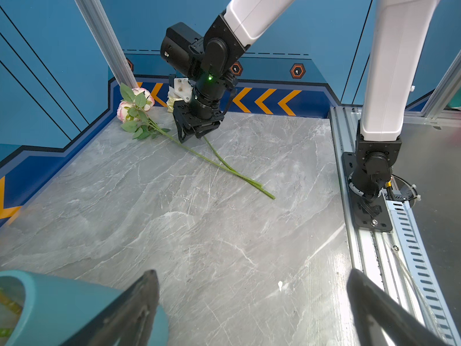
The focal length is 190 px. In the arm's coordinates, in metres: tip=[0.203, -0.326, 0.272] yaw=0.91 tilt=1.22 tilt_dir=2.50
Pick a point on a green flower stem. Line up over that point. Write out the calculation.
Green flower stem: at (249, 180)
Going straight down, the gripper lands at: (260, 337)
Gap right in the image ≈ -0.016 m
Gap up in the image ≈ 0.273 m
Image right, in the arm's axes = (cos(yaw), sin(yaw)) = (cos(0.91), sin(0.91)) = (0.614, 0.790)
Image up, in the arm's axes = (-sin(yaw), cos(yaw)) = (-0.790, 0.614)
Move = gap right × image right + gap up × image up = -0.016 × (0.614, 0.790) + 0.273 × (-0.790, 0.614) = (-0.225, 0.155) m
Target = tip + move = (0.203, -0.326) + (-0.225, 0.155) = (-0.022, -0.171) m
Length of the move = √((-0.225)² + 0.155²) = 0.273 m
Lined up before moving (within 0.02 m)? 0.273 ≥ 0.02, so no
